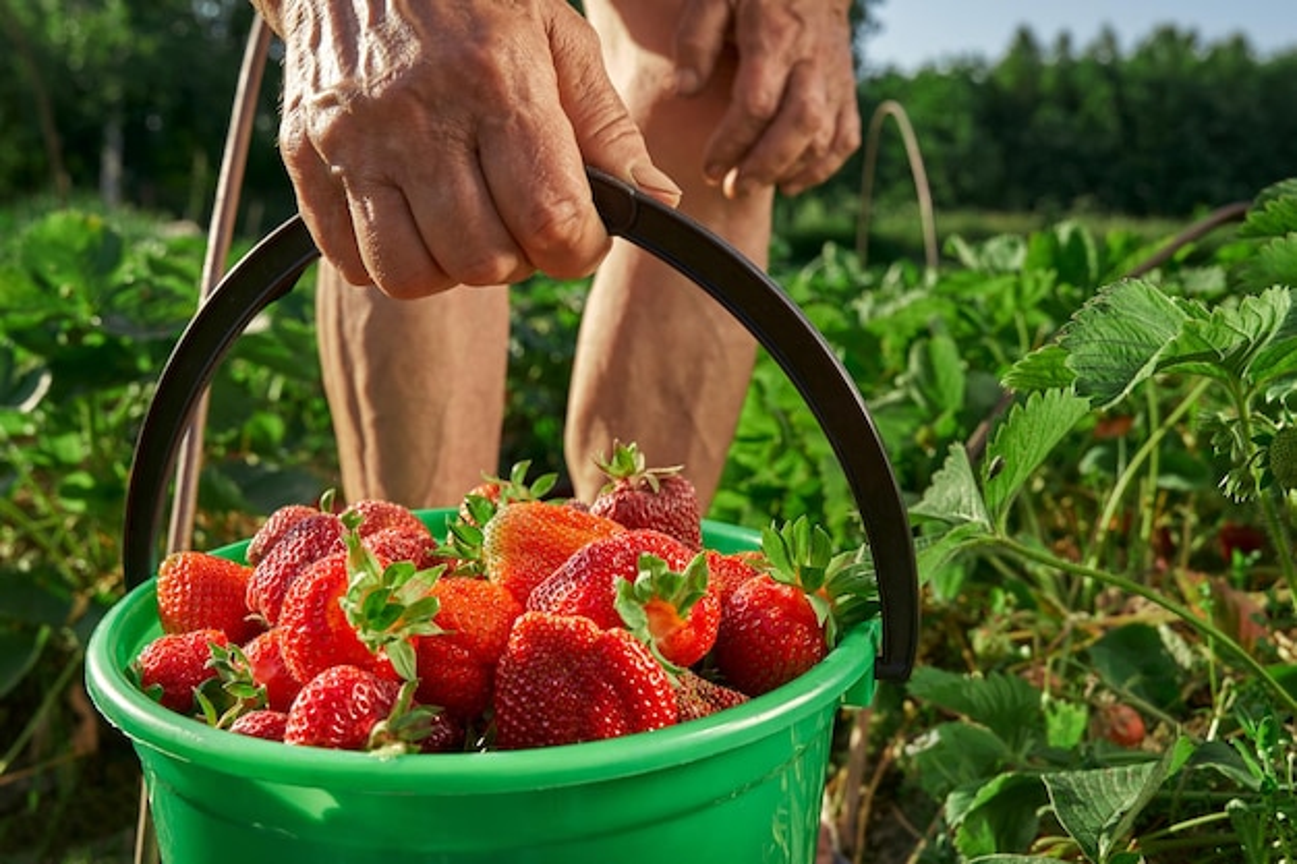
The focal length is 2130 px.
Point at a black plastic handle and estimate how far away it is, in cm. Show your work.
Pixel: (651, 239)
Endpoints: (173, 351), (869, 419)
Apparent span = sqrt((869 - 173)^2 + (419 - 351)^2) = 699 px
Physical span: about 20.7 cm
Distance from the camera = focal length * physical span / apparent span = 2130 * 20.7 / 699 = 63.1 cm
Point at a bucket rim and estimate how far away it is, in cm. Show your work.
Pixel: (446, 767)
Endpoints: (92, 699), (838, 705)
Apparent span = sqrt((838 - 92)^2 + (705 - 699)^2) = 746 px
Physical span: about 20.0 cm
Distance from the camera = focal length * physical span / apparent span = 2130 * 20.0 / 746 = 57.1 cm
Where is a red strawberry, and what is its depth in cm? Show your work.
Pixel: (577, 684)
Endpoints: (496, 680), (674, 690)
Apparent span = sqrt((674 - 496)^2 + (690 - 680)^2) = 178 px
Physical span: about 5.0 cm
Distance from the camera = focal length * physical span / apparent span = 2130 * 5.0 / 178 = 59.8 cm
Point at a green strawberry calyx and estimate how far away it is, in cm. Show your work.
Pixel: (388, 601)
Endpoints: (349, 514), (417, 678)
Apparent span = sqrt((417 - 349)^2 + (678 - 514)^2) = 178 px
Physical span: about 5.0 cm
Distance from the camera = focal length * physical span / apparent span = 2130 * 5.0 / 178 = 59.8 cm
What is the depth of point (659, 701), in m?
0.602
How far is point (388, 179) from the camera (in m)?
0.653
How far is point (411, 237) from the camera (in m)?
0.649
